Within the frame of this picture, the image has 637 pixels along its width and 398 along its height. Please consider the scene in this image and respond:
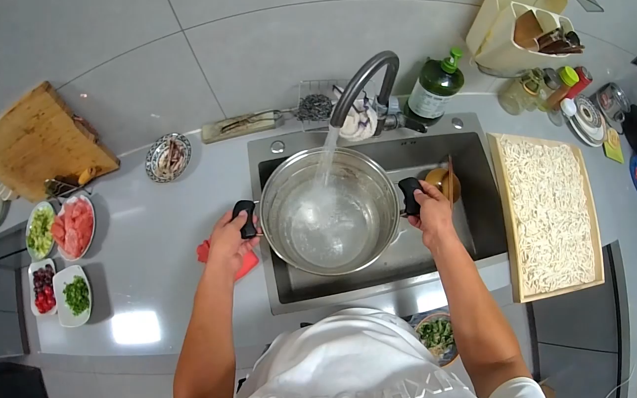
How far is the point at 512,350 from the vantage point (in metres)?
0.335

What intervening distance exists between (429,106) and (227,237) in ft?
1.811

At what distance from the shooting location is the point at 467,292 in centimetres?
42.4

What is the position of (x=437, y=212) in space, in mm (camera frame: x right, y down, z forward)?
(207, 22, 504)

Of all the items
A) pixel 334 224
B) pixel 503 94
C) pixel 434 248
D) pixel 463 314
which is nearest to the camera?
pixel 463 314

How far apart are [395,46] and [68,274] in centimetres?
102.4

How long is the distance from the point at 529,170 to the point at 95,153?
3.911ft

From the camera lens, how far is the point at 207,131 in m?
0.770

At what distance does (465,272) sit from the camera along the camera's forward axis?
0.441 meters

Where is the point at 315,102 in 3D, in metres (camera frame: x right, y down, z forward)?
(-0.009, -0.217, 0.656)

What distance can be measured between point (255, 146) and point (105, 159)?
0.423m

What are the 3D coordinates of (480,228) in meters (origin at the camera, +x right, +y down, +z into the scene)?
(0.480, 0.082, 0.809)

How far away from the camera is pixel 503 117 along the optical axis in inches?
37.77

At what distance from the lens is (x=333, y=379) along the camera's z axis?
1.070 feet

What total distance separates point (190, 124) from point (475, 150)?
801 millimetres

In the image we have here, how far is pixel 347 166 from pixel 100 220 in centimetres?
69.6

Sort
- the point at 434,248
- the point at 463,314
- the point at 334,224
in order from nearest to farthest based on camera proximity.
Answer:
the point at 463,314, the point at 434,248, the point at 334,224

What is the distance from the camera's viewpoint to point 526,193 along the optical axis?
2.325 ft

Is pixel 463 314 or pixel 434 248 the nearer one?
pixel 463 314

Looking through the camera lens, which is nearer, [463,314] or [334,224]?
[463,314]

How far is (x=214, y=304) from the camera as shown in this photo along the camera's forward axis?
0.437 metres

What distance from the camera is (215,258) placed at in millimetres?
484
